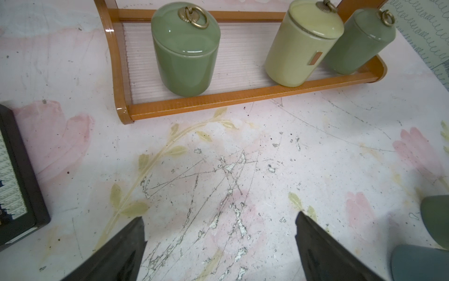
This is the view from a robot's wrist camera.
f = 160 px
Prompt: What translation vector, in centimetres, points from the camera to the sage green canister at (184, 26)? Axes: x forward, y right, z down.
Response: 15.6, -3.6, -10.2

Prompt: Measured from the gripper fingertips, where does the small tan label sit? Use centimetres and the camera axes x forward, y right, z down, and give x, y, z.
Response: 11.7, 13.1, -15.4

